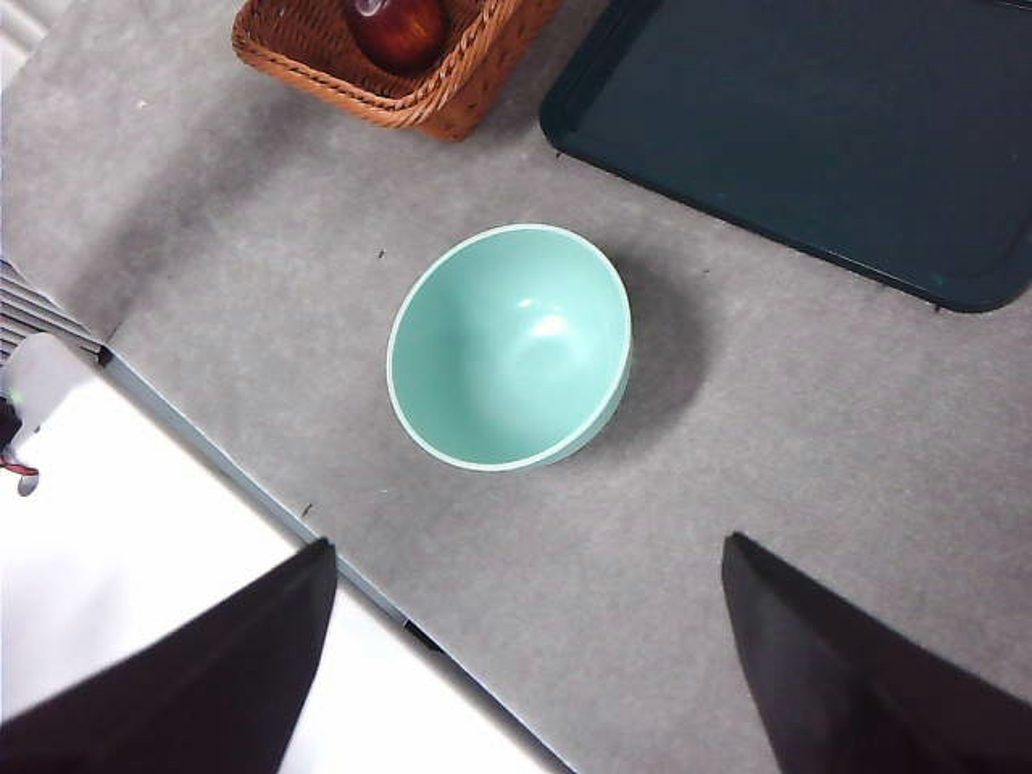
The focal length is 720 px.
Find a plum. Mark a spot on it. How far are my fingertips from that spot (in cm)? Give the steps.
Where the fingertips would meet: pixel (534, 559), depth ≈ 12.3 cm
Plum: pixel (399, 26), depth ≈ 44.5 cm
Ahead = object depth − fingertip depth = 44.5 − 12.3 = 32.2 cm
Right of the fingertips ≈ -8.0 cm
Down from the fingertips ≈ -24.8 cm
Straight-line distance = √(ahead² + right² + down²) = √(32.2² + (-8.0)² + (-24.8)²) = 41.4 cm
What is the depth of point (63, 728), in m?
0.07
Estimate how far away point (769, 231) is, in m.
0.35
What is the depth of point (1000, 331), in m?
0.31
